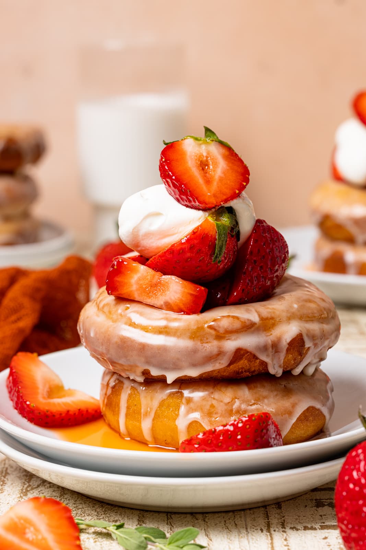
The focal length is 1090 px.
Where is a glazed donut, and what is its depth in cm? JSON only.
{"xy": [212, 337], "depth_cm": 34.6}
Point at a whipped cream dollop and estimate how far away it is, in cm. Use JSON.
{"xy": [169, 220], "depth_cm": 36.3}
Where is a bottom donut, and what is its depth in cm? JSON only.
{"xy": [214, 405], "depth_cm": 35.4}
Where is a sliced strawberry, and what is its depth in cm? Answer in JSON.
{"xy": [236, 436], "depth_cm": 33.1}
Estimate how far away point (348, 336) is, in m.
0.541
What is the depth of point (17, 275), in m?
0.522
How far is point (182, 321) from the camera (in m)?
0.347
